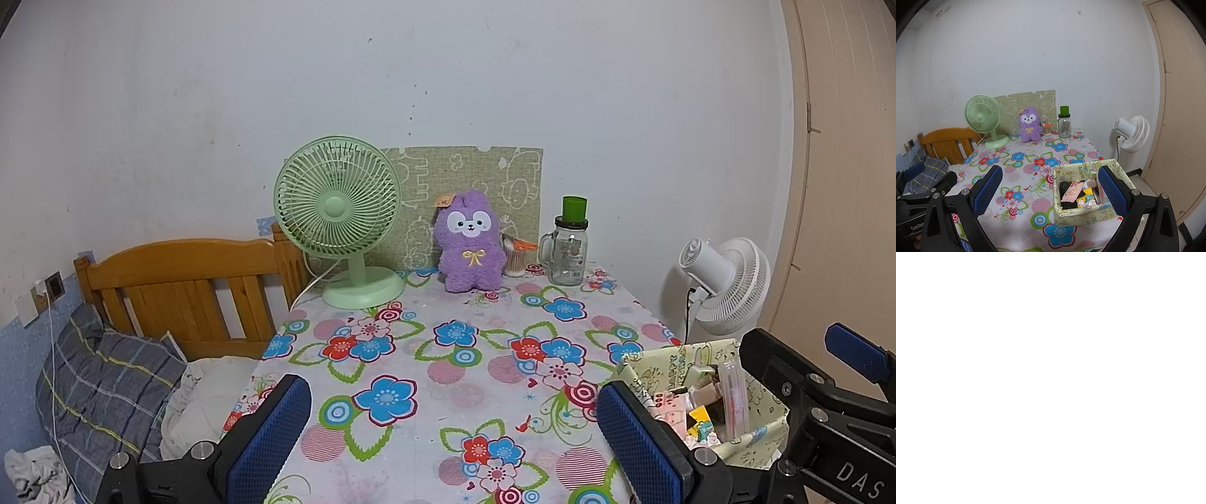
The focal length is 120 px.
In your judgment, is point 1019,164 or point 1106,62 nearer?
point 1019,164

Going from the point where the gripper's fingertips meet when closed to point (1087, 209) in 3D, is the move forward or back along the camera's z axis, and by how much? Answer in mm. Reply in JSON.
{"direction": "forward", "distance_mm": 62}

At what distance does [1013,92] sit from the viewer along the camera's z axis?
73.1 centimetres

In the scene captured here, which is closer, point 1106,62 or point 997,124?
point 997,124

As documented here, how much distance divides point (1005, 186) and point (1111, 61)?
994mm

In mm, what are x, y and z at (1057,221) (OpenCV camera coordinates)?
(17, 192, 207)

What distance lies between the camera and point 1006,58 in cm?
63.6

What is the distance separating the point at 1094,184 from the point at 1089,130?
2.091ft

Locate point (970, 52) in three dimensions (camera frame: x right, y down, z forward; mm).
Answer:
(-576, -581, 568)

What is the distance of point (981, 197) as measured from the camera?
0.065 metres

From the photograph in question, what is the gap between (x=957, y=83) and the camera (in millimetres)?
643

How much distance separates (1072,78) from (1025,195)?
720mm

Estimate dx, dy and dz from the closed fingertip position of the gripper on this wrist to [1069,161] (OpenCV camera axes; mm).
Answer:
(83, 87, 377)

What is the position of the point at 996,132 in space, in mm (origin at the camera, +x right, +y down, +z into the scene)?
(-395, -2, 823)

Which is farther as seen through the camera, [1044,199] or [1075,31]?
[1075,31]

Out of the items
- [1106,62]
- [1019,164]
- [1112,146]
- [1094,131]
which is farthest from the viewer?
[1112,146]

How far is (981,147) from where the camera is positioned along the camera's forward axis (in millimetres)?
680

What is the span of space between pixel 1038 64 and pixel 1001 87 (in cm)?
28.2

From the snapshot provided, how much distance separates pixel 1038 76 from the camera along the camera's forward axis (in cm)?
70.7

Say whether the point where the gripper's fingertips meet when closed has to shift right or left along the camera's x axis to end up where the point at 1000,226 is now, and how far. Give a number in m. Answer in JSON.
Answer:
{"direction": "left", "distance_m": 0.138}

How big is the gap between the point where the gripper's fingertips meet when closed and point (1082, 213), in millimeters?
149

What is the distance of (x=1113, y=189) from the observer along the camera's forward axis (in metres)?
0.075

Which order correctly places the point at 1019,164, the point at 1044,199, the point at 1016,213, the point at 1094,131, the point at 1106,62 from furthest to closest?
the point at 1094,131 → the point at 1106,62 → the point at 1019,164 → the point at 1044,199 → the point at 1016,213

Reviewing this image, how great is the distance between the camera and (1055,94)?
2.501ft

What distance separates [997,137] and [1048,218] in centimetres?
62.6

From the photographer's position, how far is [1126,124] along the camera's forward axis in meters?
0.694

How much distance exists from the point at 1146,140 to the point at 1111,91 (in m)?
0.434
